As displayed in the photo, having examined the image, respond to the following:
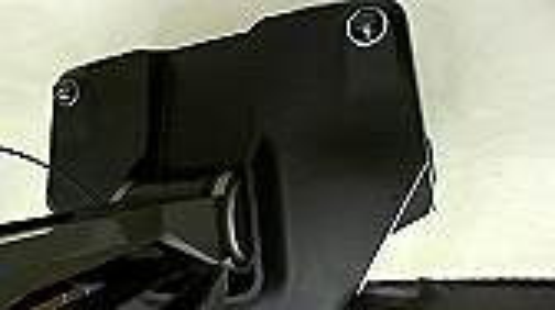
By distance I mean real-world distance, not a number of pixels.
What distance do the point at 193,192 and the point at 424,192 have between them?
301mm

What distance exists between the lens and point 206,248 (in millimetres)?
317

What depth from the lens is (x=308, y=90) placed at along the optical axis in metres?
0.429

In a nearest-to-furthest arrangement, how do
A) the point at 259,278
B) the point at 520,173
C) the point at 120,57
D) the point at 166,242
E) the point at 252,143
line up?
1. the point at 166,242
2. the point at 259,278
3. the point at 252,143
4. the point at 120,57
5. the point at 520,173

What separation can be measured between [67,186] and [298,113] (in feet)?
1.460

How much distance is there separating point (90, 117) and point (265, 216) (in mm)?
382

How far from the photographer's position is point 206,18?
2.636ft

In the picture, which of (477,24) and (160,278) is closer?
(160,278)

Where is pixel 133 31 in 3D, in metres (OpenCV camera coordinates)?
(-0.415, -0.360, 0.862)

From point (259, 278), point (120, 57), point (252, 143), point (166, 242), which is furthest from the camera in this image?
point (120, 57)

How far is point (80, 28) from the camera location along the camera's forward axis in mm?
914

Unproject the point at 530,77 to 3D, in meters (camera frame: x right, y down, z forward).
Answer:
(0.513, -0.158, 0.603)

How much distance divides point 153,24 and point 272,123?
0.629m

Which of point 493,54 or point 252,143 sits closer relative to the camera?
point 252,143

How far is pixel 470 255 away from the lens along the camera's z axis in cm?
60.2

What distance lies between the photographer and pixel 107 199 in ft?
1.660

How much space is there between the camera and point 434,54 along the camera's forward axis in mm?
644

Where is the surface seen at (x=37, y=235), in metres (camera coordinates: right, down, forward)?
(-0.142, 0.048, 0.176)

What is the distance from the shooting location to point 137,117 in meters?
0.511

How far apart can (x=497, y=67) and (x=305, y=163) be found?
0.501m

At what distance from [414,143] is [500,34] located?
435mm

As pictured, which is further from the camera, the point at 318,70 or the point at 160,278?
the point at 318,70

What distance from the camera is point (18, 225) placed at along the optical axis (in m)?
0.229
